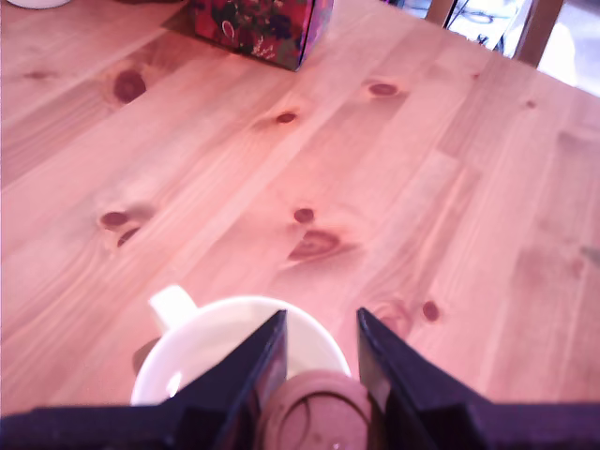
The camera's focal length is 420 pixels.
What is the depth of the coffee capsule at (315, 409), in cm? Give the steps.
True span ≈ 2.3 cm
Edges: (262, 409), (371, 409)
Span in the image = 371 - 262 = 109 px
Distance = focal length × true span / span in the image = 420 × 2.3 / 109 = 8.9 cm
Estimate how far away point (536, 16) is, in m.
0.540
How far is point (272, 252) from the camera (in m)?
0.287
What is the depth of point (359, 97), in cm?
39.9
